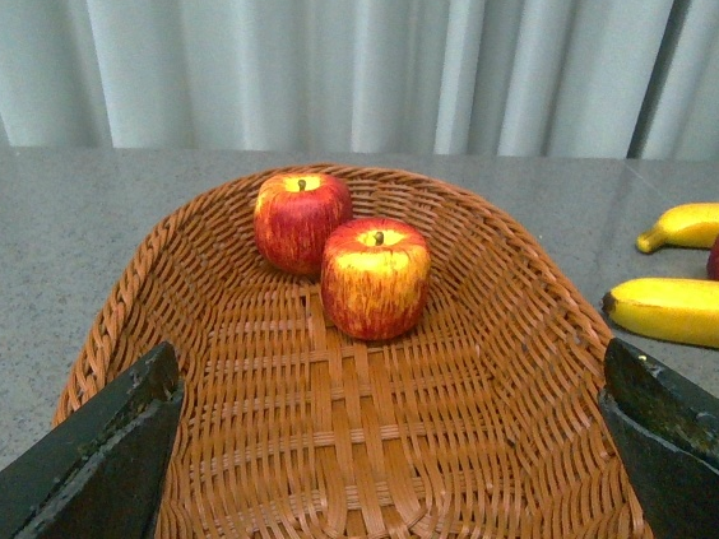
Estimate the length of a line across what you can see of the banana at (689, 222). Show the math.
Real size ≈ 3.7 cm
Endpoints: (688, 204), (692, 246)
Apparent size = √((692 − 688)² + (246 − 204)²) = 42 px
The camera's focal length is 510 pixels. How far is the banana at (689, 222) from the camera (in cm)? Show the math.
Depth = focal length × real size ÷ apparent size = 510 × 3.7 ÷ 42 = 44.9 cm
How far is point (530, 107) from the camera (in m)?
0.611
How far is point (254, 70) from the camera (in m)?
0.588
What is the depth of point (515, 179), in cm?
57.8
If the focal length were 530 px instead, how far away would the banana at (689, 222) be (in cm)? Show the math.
Depth = focal length × real size ÷ apparent size = 530 × 3.7 ÷ 42 = 46.7 cm
